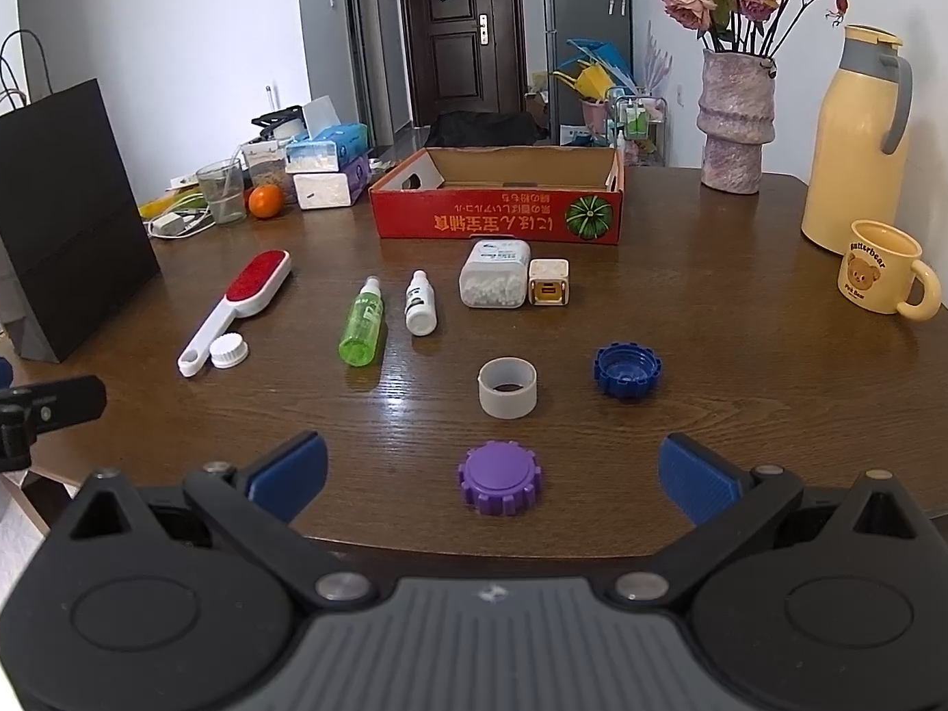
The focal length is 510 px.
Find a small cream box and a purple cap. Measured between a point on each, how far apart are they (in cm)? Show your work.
Small cream box: at (548, 280), depth ≈ 49.7 cm
Purple cap: at (501, 477), depth ≈ 31.2 cm
Gap in the image plane ≈ 14.5 cm
Depth gap = 49.7 - 31.2 = 18.5 cm
Distance = √(gap in the image plane² + depth gap²) = √(14.5² + 18.5²) = 23.5 cm
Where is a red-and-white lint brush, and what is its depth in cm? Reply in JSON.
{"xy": [236, 302], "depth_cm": 51.7}
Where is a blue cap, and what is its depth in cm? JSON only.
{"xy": [626, 371], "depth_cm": 40.6}
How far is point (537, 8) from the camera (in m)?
4.240
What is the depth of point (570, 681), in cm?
4.1
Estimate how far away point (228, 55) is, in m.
2.596
